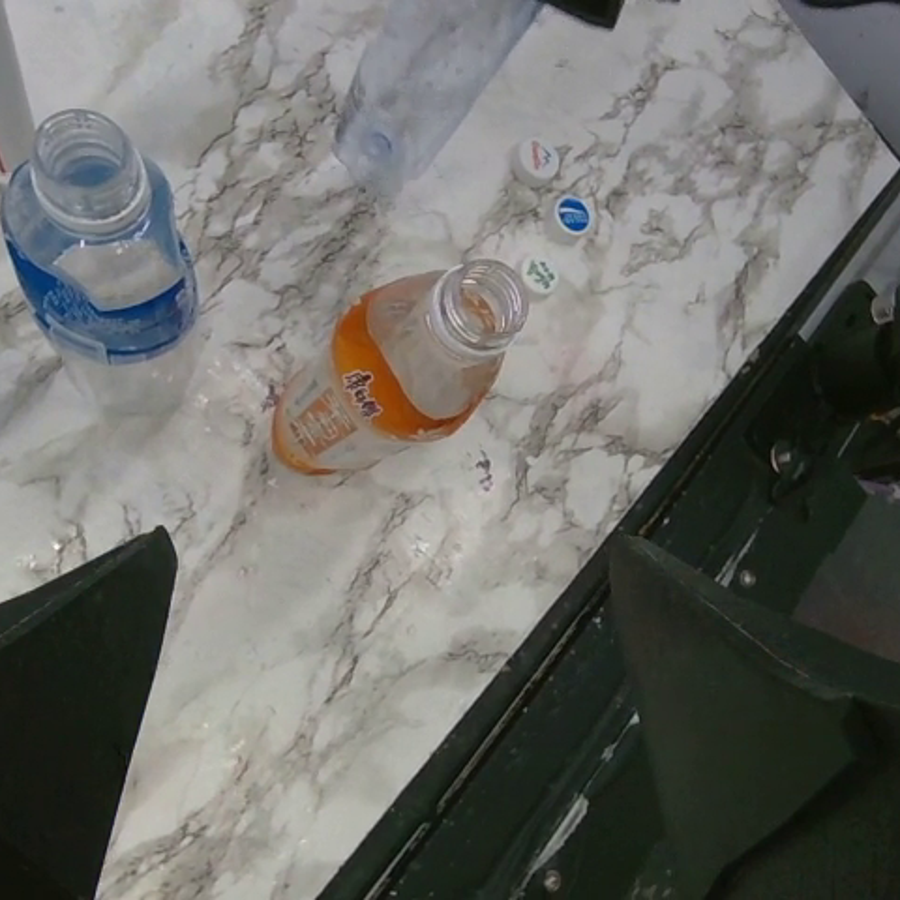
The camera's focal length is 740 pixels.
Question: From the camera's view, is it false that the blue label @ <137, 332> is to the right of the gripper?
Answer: Yes.

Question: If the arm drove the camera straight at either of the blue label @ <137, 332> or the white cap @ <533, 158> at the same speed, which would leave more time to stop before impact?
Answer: The white cap.

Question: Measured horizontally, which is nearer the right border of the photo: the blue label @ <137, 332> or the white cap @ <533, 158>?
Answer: The white cap.

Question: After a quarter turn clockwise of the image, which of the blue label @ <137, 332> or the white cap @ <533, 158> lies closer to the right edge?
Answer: The white cap.

